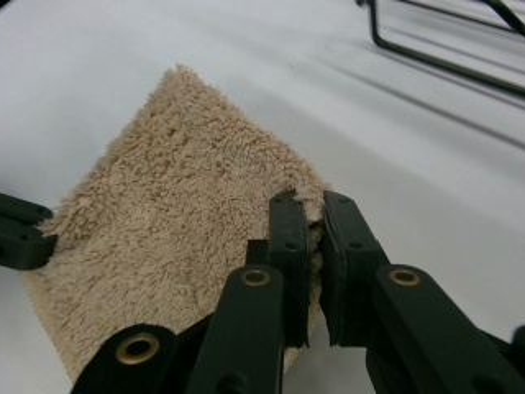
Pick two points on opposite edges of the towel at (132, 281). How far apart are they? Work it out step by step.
True span ≈ 13.0 cm
Edge pixels: (64, 366), (258, 126)
Span in pixels = √((258 - 64)² + (366 - 126)²) = 309 px
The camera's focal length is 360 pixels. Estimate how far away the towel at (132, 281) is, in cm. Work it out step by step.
Distance from the camera = focal length × true span / span in pixels = 360 × 13.0 / 309 = 15.1 cm
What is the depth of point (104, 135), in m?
0.233
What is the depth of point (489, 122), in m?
0.167
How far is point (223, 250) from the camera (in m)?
0.146
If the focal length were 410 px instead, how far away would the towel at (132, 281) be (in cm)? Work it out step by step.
Distance from the camera = focal length × true span / span in pixels = 410 × 13.0 / 309 = 17.2 cm
